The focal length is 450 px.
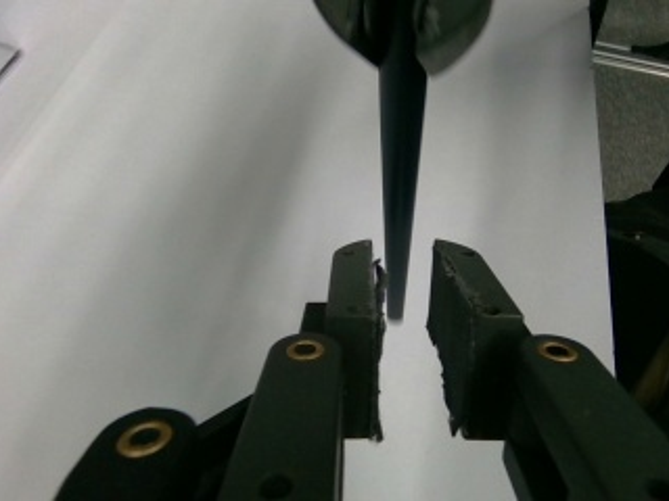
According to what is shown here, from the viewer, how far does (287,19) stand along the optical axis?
268mm

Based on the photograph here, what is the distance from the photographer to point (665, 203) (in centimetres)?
36.2

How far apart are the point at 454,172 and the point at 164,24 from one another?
189 millimetres

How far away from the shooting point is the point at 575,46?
263 millimetres

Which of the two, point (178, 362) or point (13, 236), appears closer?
point (178, 362)

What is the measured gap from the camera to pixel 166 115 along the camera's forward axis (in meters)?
0.235

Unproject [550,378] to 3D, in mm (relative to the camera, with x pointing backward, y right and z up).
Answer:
(-63, 31, -18)

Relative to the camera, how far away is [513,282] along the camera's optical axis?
0.194 meters

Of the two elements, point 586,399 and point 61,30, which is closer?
point 586,399

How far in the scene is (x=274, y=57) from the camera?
25.5cm

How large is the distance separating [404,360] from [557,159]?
5.23 inches

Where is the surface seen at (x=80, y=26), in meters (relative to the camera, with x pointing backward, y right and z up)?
(-0.266, -0.145, 0.129)

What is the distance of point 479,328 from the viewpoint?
7.6cm

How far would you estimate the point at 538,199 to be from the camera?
214mm

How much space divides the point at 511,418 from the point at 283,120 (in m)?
0.193

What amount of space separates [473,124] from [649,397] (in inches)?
7.60

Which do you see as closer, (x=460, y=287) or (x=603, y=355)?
(x=460, y=287)
